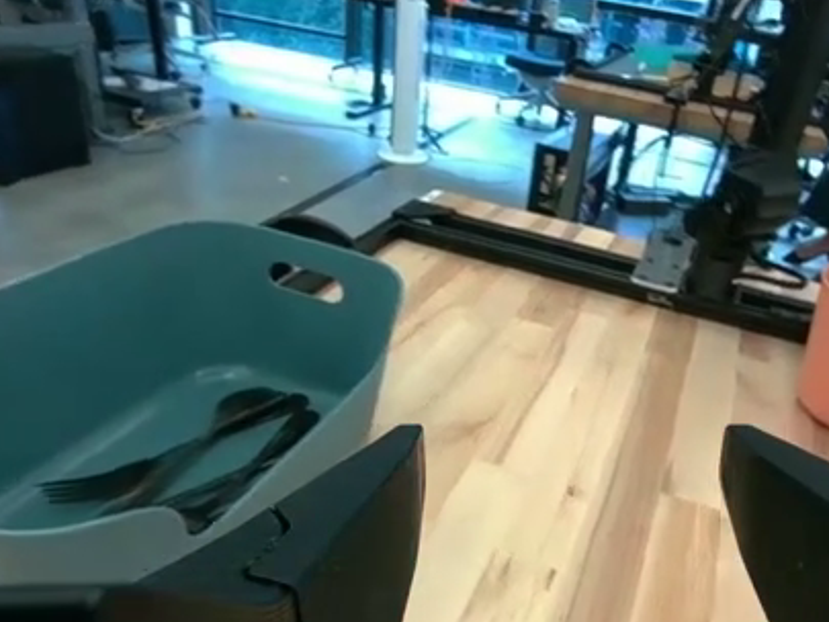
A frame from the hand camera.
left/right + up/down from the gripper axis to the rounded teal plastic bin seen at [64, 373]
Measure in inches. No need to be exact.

left by 11 in / down by 4 in

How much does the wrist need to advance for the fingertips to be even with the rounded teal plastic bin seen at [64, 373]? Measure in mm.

266 mm

